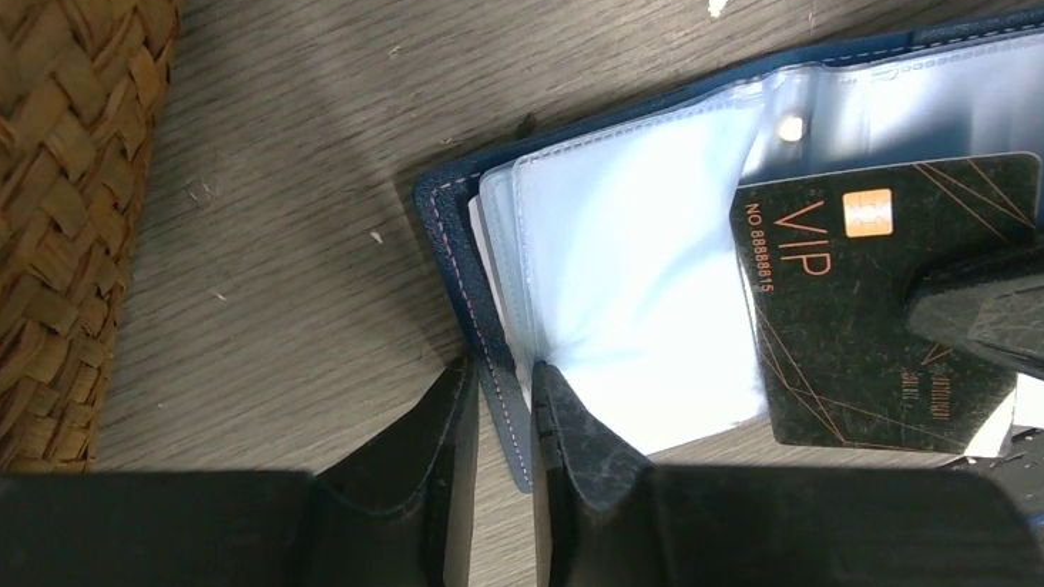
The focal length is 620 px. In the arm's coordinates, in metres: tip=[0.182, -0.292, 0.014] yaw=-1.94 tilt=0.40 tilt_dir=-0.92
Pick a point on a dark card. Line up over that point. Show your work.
Dark card: at (845, 232)
Where the gripper would land: (498, 375)
Error right in the picture ≈ 0.071 m
Error up in the picture ≈ 0.037 m
Picture right, in the arm's axes = (cos(yaw), sin(yaw)) = (cos(-1.94), sin(-1.94)) = (-0.361, -0.933)
Picture up, in the arm's axes = (-sin(yaw), cos(yaw)) = (0.933, -0.361)
Move = error right · picture right + error up · picture up = 0.071 · (-0.361, -0.933) + 0.037 · (0.933, -0.361) = (0.009, -0.080) m
Goal = tip + move = (0.182, -0.292) + (0.009, -0.080) = (0.191, -0.372) m
Distance to move = √(0.009² + (-0.080)²) = 0.081 m
Lined up to begin with (within 0.02 m)? 0.081 ≥ 0.02, so no
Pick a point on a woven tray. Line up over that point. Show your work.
Woven tray: at (51, 27)
Where the gripper would land: (498, 375)
Error right in the picture ≈ -0.051 m
Error up in the picture ≈ 0.084 m
Picture right, in the arm's axes = (cos(yaw), sin(yaw)) = (cos(-1.94), sin(-1.94)) = (-0.361, -0.933)
Picture up, in the arm's axes = (-sin(yaw), cos(yaw)) = (0.933, -0.361)
Move = error right · picture right + error up · picture up = -0.051 · (-0.361, -0.933) + 0.084 · (0.933, -0.361) = (0.097, 0.017) m
Goal = tip + move = (0.182, -0.292) + (0.097, 0.017) = (0.279, -0.275) m
Distance to move = √(0.097² + 0.017²) = 0.098 m
Lined up to begin with (within 0.02 m)? 0.098 ≥ 0.02, so no
